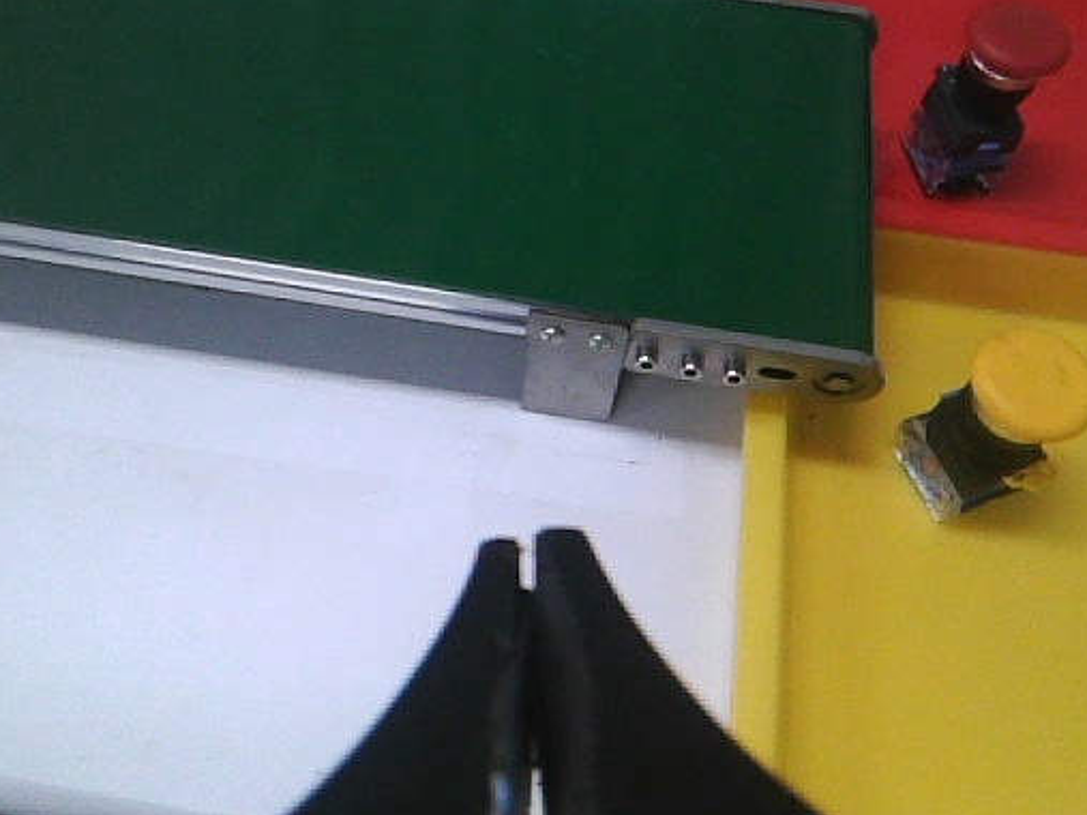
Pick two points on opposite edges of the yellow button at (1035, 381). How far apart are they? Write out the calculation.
True size ≈ 3.6 cm
Opposite edges: (1035, 331), (1035, 442)
Apparent size = 442 - 331 = 111 px
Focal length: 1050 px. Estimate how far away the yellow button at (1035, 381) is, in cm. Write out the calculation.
Depth = focal length * true size / apparent size = 1050 * 3.6 / 111 = 34.1 cm
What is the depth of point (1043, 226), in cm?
40.7
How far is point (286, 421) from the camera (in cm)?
39.1
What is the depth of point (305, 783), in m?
0.329
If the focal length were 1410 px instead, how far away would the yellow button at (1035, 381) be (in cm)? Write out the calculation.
Depth = focal length * true size / apparent size = 1410 * 3.6 / 111 = 45.7 cm
